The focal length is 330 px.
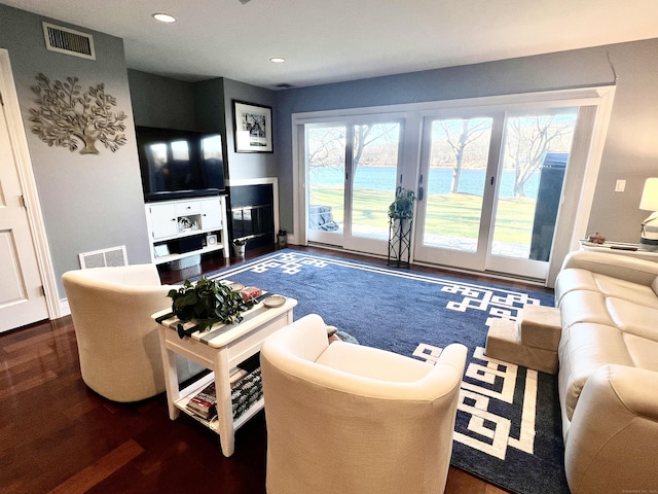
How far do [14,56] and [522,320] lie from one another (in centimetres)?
410

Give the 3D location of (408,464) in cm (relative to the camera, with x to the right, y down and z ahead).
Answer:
(23, 63, 95)

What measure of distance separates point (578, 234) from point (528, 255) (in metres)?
0.55

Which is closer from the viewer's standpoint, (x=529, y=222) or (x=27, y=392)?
(x=27, y=392)

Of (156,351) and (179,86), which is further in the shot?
(179,86)

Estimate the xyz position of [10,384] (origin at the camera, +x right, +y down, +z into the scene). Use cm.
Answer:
(-197, 85, 202)

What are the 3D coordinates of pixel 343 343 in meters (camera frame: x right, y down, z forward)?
(0.07, 0.48, 1.63)

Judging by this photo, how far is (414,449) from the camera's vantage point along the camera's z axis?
3.07 ft

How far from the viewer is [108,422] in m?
1.72

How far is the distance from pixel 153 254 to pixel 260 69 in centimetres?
256

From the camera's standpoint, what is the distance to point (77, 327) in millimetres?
1815

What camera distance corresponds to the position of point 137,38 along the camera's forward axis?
118 inches

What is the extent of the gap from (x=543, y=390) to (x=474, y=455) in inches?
29.3

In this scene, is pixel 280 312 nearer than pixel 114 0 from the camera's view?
Yes

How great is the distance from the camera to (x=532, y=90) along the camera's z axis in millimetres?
3395

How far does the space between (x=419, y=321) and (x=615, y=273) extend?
152 cm

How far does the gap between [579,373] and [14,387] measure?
3.06m

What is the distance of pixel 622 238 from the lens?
10.5 feet

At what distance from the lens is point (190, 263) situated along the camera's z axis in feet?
14.4

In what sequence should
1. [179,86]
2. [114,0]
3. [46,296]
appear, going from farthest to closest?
[179,86], [46,296], [114,0]

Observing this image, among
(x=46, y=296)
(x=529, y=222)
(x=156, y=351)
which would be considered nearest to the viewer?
(x=156, y=351)

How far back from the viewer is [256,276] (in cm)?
395

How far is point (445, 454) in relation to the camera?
1.16 meters
